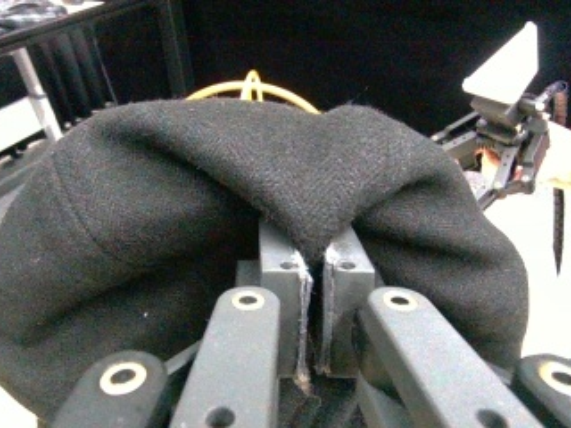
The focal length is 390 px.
<question>If you measured straight from the spot at (x=288, y=61) to the spot at (x=464, y=277) with a ruler, what would you get?</question>
<answer>approx. 164.1 cm</answer>
<question>If you measured straight from the spot at (x=115, y=252) to the spot at (x=11, y=106) with a ruler, what would you get?</question>
<answer>approx. 193.9 cm</answer>
<question>If you measured straight from the spot at (x=370, y=329) to the spot at (x=327, y=364) with a ruler, what would you get?</question>
<answer>approx. 1.9 cm</answer>
<question>Tell me if the spot at (x=288, y=61) is farther away than the spot at (x=327, y=364).</question>
<answer>yes</answer>
<question>What's the depth to the spot at (x=370, y=329)?</question>
<answer>approx. 7.3 cm</answer>
